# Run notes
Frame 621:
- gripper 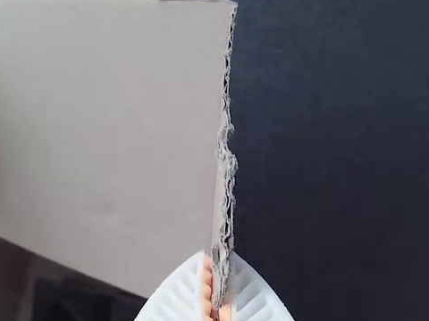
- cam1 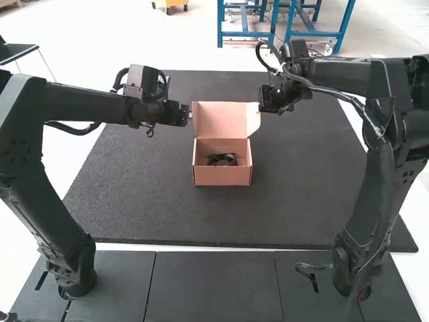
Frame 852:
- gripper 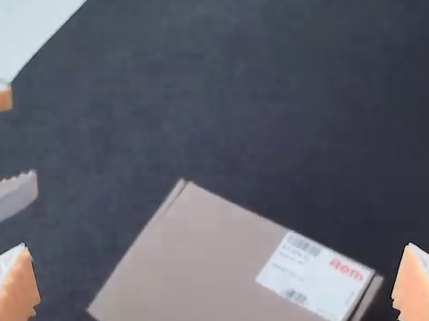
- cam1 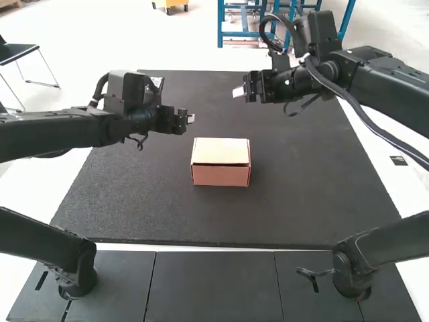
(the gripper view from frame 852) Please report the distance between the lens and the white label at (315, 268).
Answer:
about 32.2 cm
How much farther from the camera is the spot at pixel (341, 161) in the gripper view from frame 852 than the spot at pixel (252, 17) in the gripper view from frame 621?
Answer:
13.6 cm
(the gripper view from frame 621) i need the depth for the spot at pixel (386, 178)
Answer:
about 27.7 cm
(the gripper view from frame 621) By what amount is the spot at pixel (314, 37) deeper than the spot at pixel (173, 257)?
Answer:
about 12.1 cm
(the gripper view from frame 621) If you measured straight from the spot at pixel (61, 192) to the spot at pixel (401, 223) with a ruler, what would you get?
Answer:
about 18.8 cm
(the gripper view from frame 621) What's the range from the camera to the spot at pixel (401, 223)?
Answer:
about 26.8 cm
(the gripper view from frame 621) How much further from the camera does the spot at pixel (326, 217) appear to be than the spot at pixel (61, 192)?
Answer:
about 7.5 cm
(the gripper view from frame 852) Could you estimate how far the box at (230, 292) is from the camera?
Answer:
about 32.6 cm
